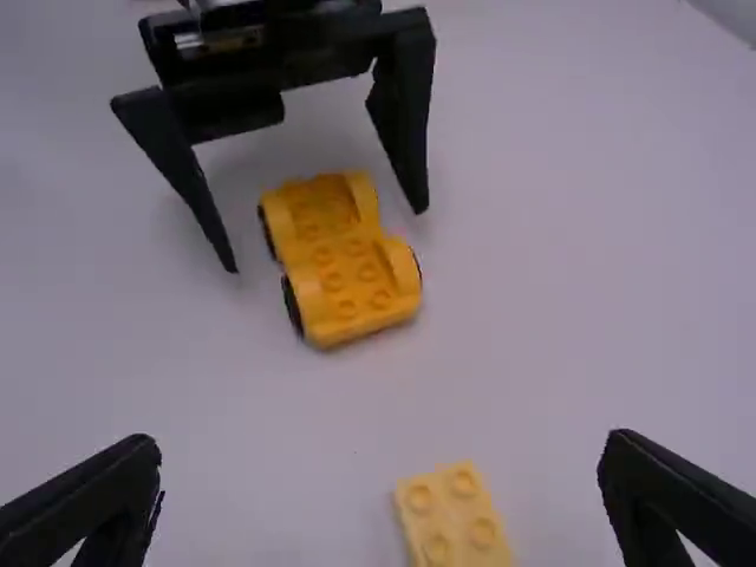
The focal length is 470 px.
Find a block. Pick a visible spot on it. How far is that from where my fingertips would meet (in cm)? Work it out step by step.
Where the fingertips would meet: pixel (382, 458), depth ≈ 9.5 cm
Block: pixel (453, 525), depth ≈ 15.6 cm
Ahead = object depth − fingertip depth = 15.6 − 9.5 = 6.1 cm
Right of the fingertips ≈ 2.4 cm
Down from the fingertips ≈ 4.5 cm
Total distance = √(ahead² + right² + down²) = √(6.1² + 2.4² + 4.5²) = 8.0 cm
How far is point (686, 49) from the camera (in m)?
0.397
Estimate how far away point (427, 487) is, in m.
0.163
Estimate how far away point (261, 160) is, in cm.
29.0
